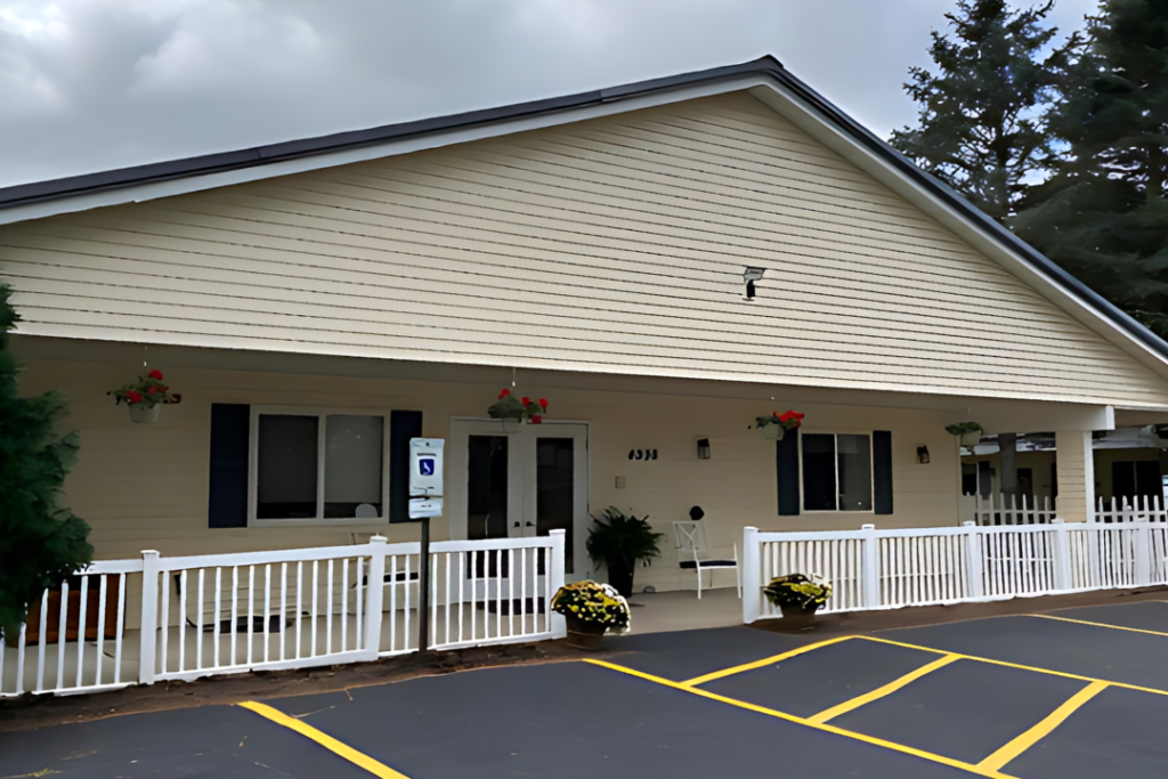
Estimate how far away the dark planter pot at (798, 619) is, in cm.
857.0
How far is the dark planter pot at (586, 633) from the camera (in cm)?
755.1
